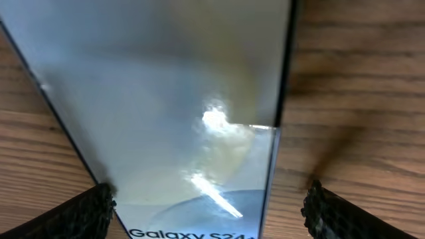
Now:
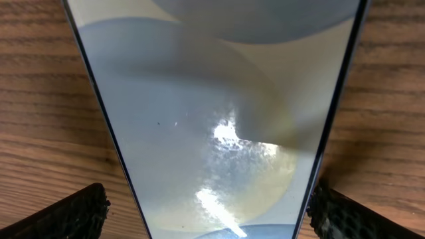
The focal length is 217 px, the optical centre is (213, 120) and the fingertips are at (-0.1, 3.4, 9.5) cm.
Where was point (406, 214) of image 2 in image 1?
[380, 173]
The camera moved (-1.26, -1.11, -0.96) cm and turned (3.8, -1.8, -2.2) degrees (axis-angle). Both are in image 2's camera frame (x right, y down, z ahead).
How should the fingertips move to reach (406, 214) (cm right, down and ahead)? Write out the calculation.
Same point in image 1: (380, 173)
Lens distortion: small
Corrected for the turn = (380, 173) rotated by (-3.8, 1.8, 2.2) degrees = (392, 197)
Shift in y = 197 − 214 = -17 px
Pixels from centre = 197 − 120 = 77 px
Depth = (focal length × move down − pixels from centre × move ahead) / shift = (217 × (-1.11) − 77 × (-0.96)) / (-17) = (-240.87 − (-73.92)) / (-17) = -166.95 / (-17) = 9.8 cm
Right of the camera ≈ 8.9 cm
Down from the camera ≈ 4.4 cm
Offset = (right, down, depth) − fingertips = (8.9, 4.4, 9.8) − (-0.1, 3.4, 9.5) = (9.0, 1.0, 0.3) cm
If I closed now, would that point be between the fingertips? no
